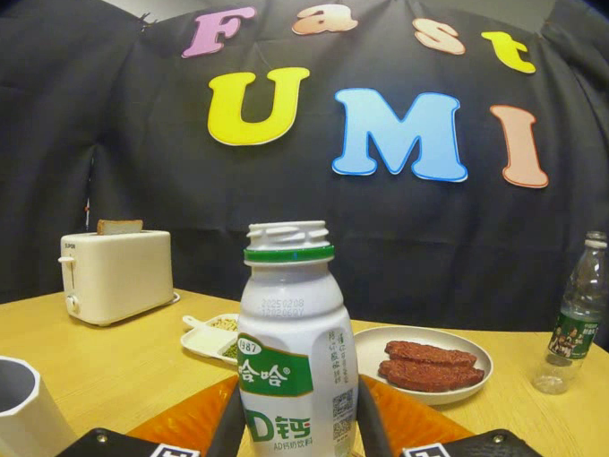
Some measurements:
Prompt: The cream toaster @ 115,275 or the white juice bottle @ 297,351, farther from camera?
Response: cream toaster

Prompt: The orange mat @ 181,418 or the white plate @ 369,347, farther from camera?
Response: white plate

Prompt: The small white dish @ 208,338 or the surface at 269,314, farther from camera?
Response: small white dish @ 208,338

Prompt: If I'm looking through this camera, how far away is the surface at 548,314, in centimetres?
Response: 52.7

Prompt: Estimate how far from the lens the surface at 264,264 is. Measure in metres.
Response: 0.103

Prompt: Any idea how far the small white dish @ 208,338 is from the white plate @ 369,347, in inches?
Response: 8.4

